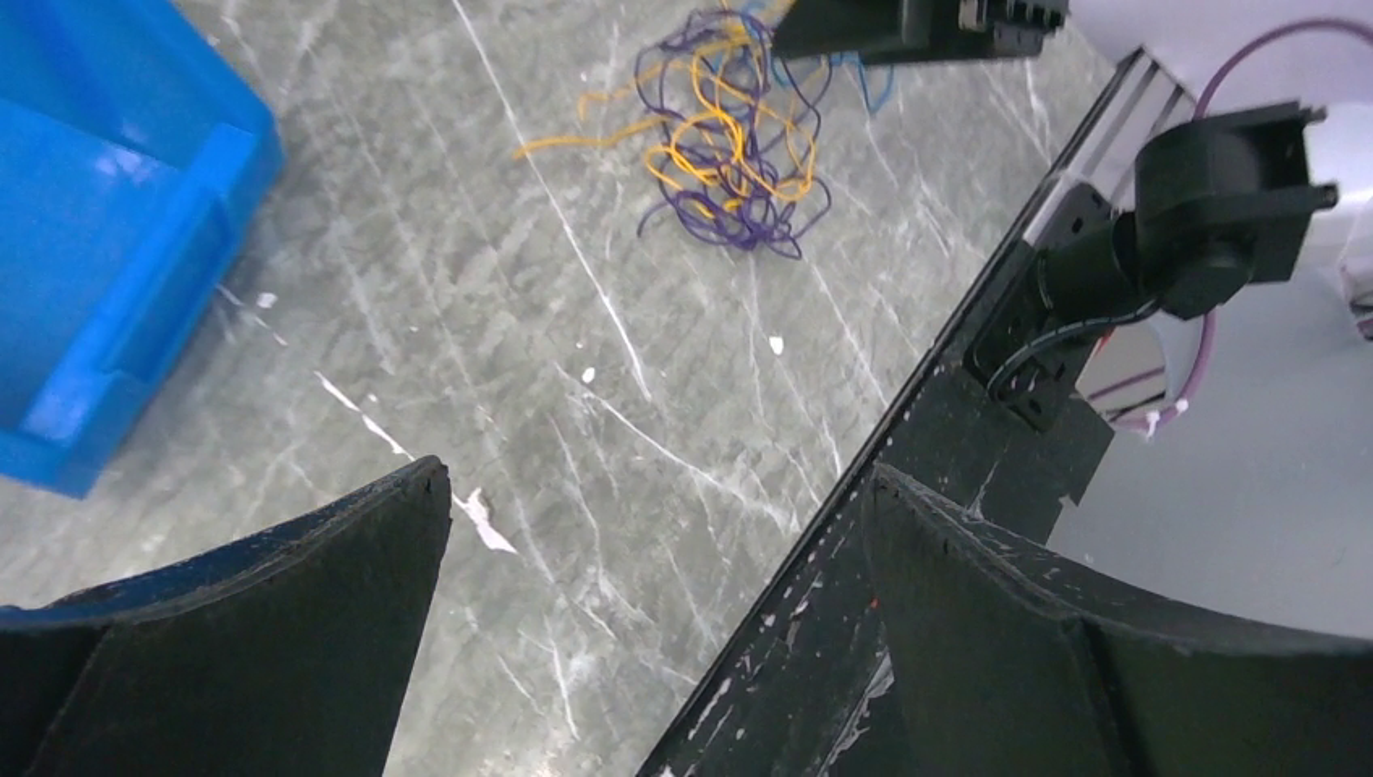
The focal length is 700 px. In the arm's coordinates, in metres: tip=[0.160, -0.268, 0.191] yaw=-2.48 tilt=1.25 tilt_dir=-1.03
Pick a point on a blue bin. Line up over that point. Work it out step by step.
Blue bin: at (140, 146)
Going straight down, the gripper lands at: (527, 559)
Gap right in the image ≈ -0.176 m
Gap up in the image ≈ 0.158 m
Image right, in the arm's axes = (cos(yaw), sin(yaw)) = (cos(-2.48), sin(-2.48)) = (-0.789, -0.614)
Image up, in the arm's axes = (-sin(yaw), cos(yaw)) = (0.614, -0.789)
Move = gap right · image right + gap up · image up = -0.176 · (-0.789, -0.614) + 0.158 · (0.614, -0.789) = (0.236, -0.017) m
Target = tip + move = (0.160, -0.268) + (0.236, -0.017) = (0.396, -0.285) m
Length of the move = √(0.236² + (-0.017)²) = 0.237 m
Lined up before moving (within 0.02 m)? 0.237 ≥ 0.02, so no
